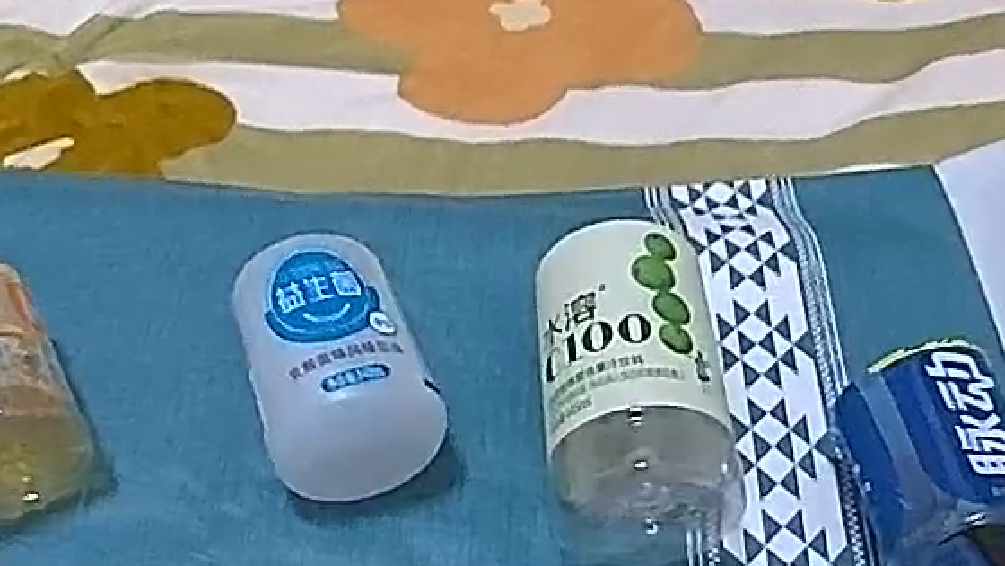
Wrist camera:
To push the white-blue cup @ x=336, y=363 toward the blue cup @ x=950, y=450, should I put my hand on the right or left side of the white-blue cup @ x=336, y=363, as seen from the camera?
left
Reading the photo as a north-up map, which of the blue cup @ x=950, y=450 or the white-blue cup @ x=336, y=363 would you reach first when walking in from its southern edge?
the blue cup
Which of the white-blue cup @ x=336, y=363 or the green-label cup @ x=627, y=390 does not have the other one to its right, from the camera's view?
the green-label cup
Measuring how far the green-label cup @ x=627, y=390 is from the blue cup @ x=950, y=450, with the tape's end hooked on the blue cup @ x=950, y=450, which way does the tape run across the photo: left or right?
left
